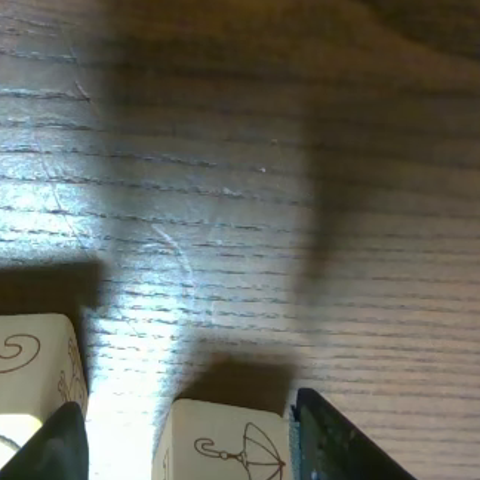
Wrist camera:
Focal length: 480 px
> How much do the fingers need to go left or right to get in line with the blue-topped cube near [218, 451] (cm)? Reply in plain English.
Approximately 0.9 centimetres right.
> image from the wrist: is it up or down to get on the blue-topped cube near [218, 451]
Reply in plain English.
Down, as the camera sees it.
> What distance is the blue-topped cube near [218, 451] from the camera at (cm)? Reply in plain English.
I'd say 10.9 centimetres.
